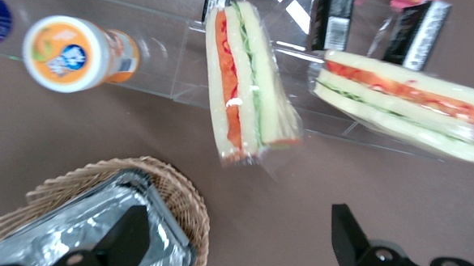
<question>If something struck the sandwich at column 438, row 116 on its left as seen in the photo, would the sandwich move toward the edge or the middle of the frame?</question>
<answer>The edge</answer>
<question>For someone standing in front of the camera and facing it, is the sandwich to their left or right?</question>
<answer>Left</answer>
